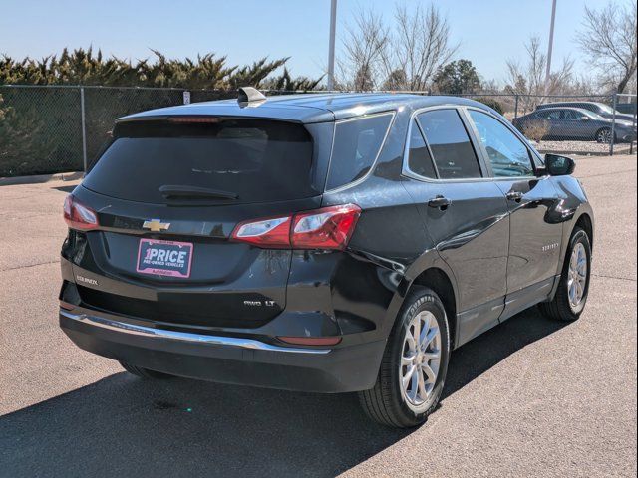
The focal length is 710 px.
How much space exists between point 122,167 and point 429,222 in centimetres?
164

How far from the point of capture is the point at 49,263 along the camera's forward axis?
763cm

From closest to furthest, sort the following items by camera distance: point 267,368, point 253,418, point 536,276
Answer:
1. point 267,368
2. point 253,418
3. point 536,276

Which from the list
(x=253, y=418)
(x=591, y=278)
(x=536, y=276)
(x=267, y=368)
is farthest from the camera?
(x=591, y=278)

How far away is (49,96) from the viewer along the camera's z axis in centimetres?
1546

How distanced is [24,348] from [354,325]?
9.44 ft

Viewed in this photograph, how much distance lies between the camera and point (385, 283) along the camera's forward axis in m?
3.35

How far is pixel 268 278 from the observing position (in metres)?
3.15

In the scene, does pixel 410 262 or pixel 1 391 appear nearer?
pixel 410 262

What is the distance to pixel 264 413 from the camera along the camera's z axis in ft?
13.1

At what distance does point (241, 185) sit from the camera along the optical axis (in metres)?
3.27

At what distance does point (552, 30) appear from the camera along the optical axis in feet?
113

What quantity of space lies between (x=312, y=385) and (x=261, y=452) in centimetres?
56

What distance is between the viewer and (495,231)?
4.39 metres

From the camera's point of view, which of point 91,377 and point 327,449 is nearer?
point 327,449

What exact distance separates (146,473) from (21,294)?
3635 millimetres

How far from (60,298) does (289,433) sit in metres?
1.44

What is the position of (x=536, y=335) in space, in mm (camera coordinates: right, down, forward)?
(1650, 729, 5363)

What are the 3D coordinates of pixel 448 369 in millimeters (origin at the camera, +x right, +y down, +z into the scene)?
(853, 866, 4676)

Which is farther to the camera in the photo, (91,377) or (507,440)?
(91,377)

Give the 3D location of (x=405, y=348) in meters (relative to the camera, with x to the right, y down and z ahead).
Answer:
(0.44, 0.56, 3.65)

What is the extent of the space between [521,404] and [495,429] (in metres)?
0.39

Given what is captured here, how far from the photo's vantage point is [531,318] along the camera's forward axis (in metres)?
5.82
